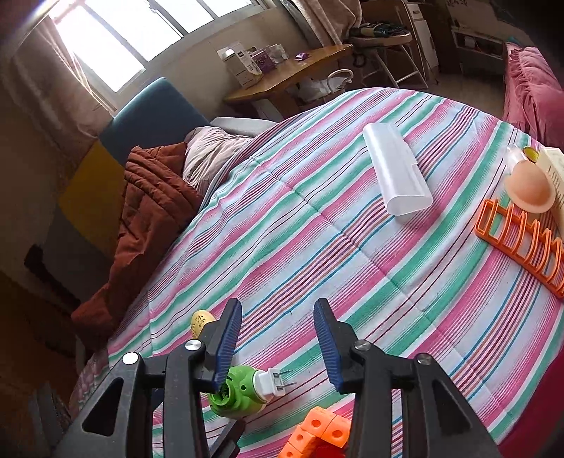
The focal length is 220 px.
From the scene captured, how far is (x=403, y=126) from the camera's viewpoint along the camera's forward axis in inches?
10.08

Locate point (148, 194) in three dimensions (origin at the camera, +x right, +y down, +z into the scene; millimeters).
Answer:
(-287, -115, 411)

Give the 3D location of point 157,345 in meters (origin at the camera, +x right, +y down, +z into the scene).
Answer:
(-0.194, 0.160, 0.286)

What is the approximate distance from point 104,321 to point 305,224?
0.476 m

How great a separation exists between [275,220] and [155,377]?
24.5 cm

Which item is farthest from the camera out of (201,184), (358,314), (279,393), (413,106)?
(201,184)

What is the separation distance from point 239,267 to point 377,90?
458mm

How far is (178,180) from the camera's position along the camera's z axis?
1.451ft

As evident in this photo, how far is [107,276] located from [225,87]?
1.161 meters

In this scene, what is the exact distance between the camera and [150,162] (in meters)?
0.449

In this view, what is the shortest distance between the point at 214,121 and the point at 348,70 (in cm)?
59.9

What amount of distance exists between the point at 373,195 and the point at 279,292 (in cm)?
15.4

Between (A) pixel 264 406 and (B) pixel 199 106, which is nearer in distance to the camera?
(A) pixel 264 406

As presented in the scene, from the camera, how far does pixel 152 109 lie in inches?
25.04

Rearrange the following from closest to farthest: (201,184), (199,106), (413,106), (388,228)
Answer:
(388,228), (413,106), (201,184), (199,106)

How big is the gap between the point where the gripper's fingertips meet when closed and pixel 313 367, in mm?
90

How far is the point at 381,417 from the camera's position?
41 mm

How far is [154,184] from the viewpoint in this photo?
41.9 centimetres

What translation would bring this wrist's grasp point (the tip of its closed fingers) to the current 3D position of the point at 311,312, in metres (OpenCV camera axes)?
(0.032, 0.028, 0.073)

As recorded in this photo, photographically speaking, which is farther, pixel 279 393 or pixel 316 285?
pixel 316 285

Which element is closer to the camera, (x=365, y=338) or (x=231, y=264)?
(x=365, y=338)

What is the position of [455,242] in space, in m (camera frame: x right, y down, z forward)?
(0.169, -0.004, 0.154)

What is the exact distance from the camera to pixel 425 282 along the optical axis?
157mm

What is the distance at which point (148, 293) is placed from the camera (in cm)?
36.8

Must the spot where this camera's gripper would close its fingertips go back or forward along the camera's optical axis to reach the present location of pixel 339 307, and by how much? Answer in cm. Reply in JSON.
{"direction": "forward", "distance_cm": 6.0}

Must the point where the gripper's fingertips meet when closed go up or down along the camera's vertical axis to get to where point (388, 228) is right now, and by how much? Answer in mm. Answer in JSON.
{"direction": "up", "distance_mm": 55}

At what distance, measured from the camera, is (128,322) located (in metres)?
0.361
